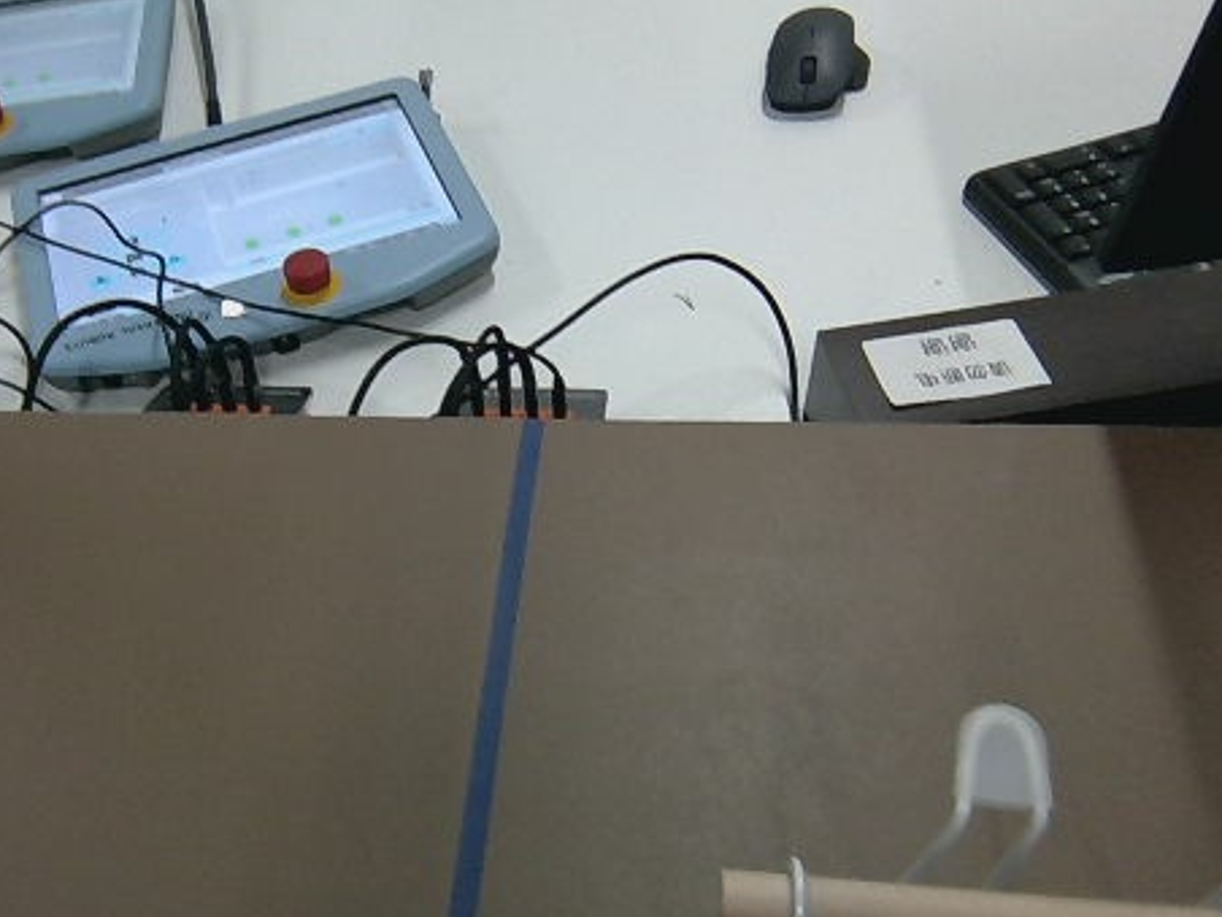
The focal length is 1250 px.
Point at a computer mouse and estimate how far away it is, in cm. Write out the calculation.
Pixel: (820, 60)
Edge pixels: (769, 59), (869, 59)
Span in the image = 869 - 769 = 100 px
True span: about 7.0 cm
Distance = focal length * true span / span in the image = 1250 * 7.0 / 100 = 87.5 cm
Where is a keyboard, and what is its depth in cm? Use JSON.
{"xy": [1053, 206], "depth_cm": 76.9}
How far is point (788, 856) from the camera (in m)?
0.439
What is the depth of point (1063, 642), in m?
0.481
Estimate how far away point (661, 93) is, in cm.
91.2
